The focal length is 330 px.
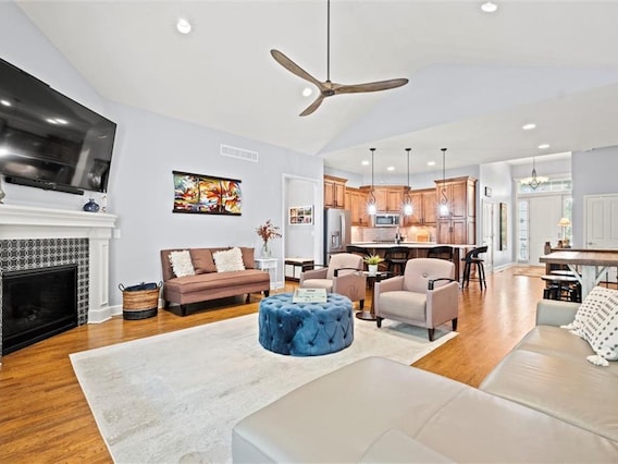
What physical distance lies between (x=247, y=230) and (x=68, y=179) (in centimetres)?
301

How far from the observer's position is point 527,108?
4374 millimetres

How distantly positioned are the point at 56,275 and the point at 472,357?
15.5 feet

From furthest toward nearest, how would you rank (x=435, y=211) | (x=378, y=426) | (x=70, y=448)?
(x=435, y=211), (x=70, y=448), (x=378, y=426)

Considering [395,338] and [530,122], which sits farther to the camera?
[530,122]

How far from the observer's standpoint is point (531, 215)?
425 inches

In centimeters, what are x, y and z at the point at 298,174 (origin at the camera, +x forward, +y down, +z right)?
(721, -126, -21)

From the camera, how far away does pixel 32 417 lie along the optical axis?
2195 millimetres

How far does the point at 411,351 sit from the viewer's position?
3.26 m

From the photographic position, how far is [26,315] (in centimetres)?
365

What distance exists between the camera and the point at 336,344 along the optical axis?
10.4 ft

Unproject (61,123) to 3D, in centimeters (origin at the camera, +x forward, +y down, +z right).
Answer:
(371, -120, -272)

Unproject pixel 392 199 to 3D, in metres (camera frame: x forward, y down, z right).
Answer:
(9.40, -0.94, 2.44)

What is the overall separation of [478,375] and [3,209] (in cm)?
440

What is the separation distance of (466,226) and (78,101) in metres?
8.03

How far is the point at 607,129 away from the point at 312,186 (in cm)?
565

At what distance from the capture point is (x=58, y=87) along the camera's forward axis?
3867mm

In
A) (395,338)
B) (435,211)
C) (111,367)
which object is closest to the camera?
(111,367)

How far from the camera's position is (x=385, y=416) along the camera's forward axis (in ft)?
4.30

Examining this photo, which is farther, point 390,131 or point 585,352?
point 390,131

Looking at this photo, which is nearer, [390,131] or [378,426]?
[378,426]

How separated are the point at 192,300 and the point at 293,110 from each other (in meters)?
3.50

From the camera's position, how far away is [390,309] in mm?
3912
